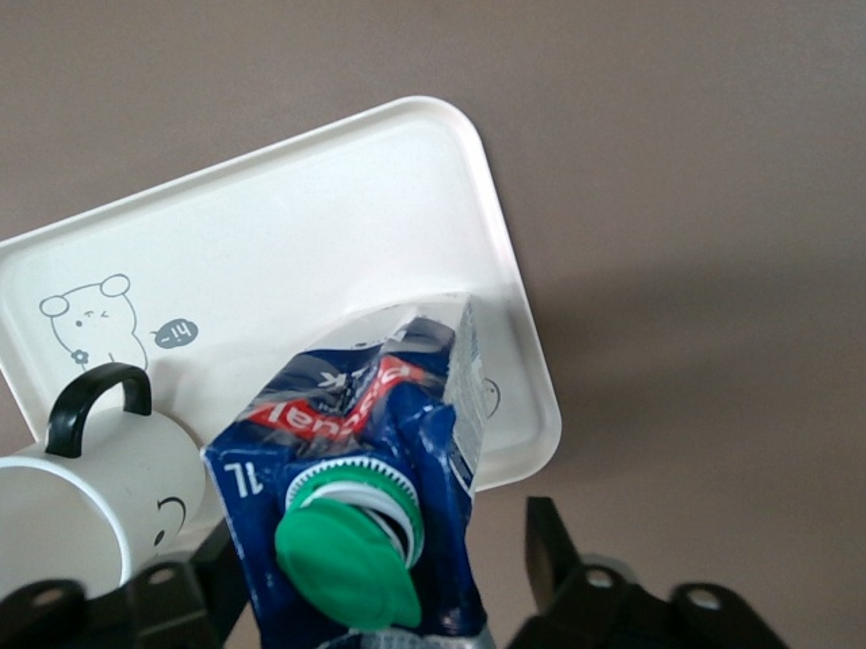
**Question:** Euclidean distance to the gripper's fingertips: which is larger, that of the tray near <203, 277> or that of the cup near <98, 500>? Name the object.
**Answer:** The tray

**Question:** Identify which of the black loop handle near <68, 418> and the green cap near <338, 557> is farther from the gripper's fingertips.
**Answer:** The black loop handle

